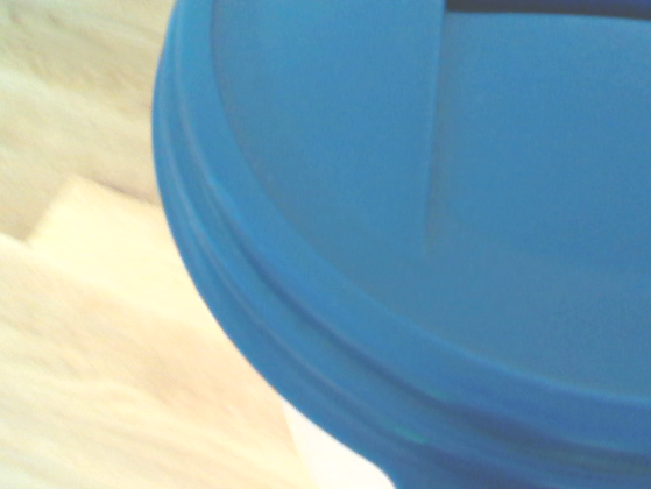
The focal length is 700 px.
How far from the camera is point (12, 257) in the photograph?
41.3 cm

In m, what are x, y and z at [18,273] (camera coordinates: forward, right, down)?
(0.409, -0.175, 0.016)

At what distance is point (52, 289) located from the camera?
0.406 meters

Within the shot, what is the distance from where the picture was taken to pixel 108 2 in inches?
18.71

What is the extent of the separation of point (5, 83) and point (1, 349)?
0.565 feet

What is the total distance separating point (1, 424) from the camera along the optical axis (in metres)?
0.381

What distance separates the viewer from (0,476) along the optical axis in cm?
37.2

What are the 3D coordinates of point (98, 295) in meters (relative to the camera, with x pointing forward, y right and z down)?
(0.405, -0.128, 0.029)

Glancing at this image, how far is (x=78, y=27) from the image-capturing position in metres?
0.469

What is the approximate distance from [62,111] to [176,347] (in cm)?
17.1

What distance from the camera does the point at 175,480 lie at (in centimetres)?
37.2

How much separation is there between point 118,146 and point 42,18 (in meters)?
0.112

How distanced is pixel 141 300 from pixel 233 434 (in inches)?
3.61

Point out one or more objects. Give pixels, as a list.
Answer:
- blue lid [454,222]

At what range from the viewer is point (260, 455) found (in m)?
0.376
